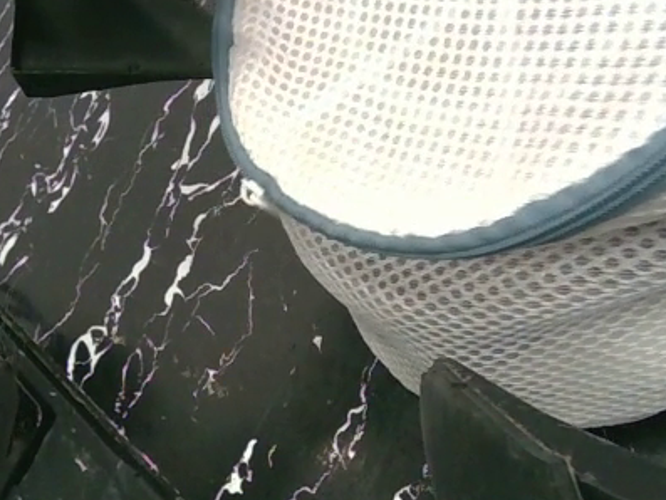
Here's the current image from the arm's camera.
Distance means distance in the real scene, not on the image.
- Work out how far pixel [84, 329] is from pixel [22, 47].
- 209 mm.
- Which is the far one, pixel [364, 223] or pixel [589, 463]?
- Pixel [364, 223].
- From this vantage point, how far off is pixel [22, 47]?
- 234 mm.
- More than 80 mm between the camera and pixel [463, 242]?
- Yes.
